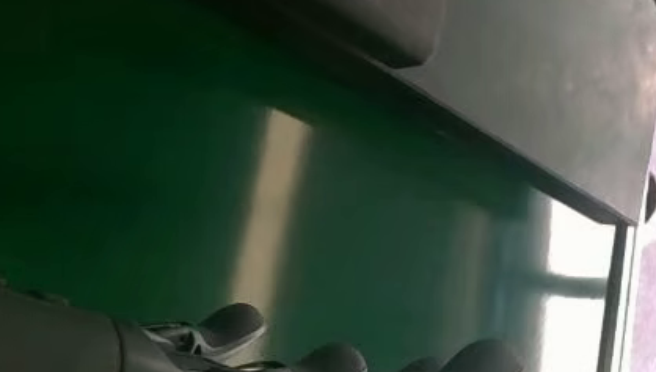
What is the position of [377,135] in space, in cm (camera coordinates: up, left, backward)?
(3.1, -3.1, -41.8)

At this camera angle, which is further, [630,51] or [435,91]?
[630,51]

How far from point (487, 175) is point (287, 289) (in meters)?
0.195

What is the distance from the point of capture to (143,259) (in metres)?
0.318

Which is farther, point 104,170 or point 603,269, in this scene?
point 603,269

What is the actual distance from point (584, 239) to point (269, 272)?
13.76 inches

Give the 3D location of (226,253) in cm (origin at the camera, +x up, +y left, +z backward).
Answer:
(-3.5, 5.2, -34.9)

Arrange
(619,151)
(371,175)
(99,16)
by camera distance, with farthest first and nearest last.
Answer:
(619,151) → (371,175) → (99,16)

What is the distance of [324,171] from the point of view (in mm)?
391

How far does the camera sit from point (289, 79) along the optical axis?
1.218 ft

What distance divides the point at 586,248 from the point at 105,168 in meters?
0.448

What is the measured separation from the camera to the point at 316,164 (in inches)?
15.23

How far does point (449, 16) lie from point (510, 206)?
0.186 m

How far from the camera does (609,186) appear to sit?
0.527m

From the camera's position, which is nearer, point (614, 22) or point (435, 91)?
point (435, 91)

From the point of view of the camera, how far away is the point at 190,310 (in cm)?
33.5

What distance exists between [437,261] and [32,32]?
0.956ft

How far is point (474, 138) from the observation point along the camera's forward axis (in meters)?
0.427

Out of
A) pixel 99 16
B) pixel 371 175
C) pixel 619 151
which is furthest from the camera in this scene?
pixel 619 151

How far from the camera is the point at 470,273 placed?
1.600 feet

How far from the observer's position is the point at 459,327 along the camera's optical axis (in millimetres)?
482

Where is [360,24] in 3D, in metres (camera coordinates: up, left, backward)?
(0.072, -0.014, -0.301)

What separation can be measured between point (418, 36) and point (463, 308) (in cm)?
23.6
